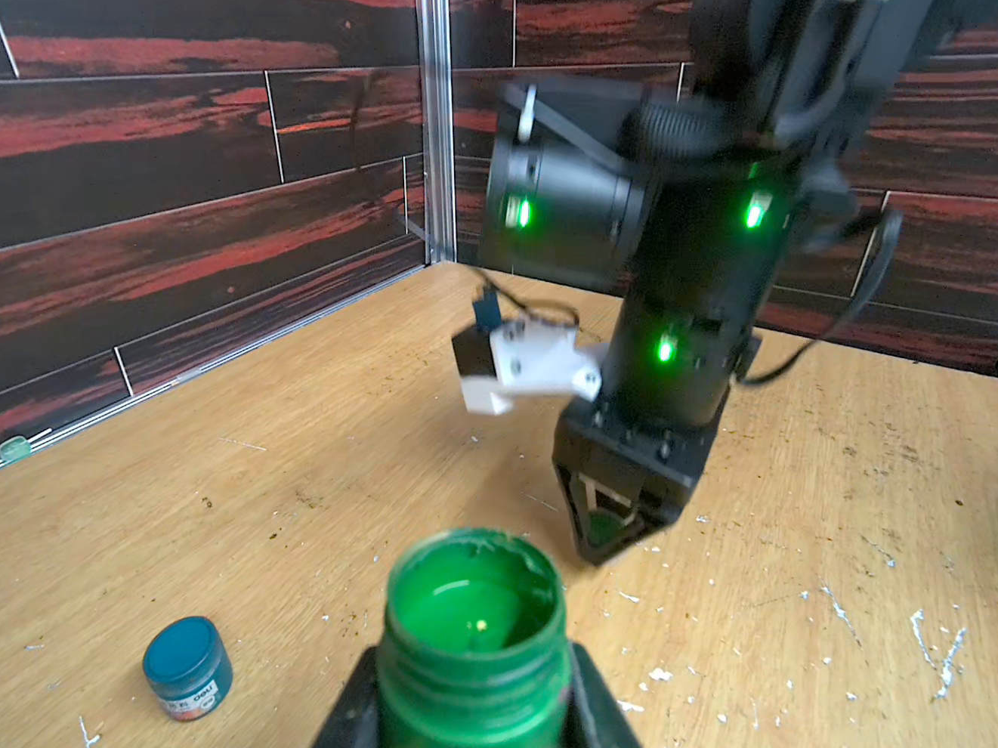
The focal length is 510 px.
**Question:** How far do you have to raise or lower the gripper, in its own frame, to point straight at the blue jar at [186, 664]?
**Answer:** down 13.1 cm

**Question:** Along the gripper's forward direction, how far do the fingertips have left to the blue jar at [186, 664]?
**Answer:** ~9.3 cm

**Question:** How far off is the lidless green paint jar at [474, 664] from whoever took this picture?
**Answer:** ~6.6 cm

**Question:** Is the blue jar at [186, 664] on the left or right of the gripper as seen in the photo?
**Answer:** left

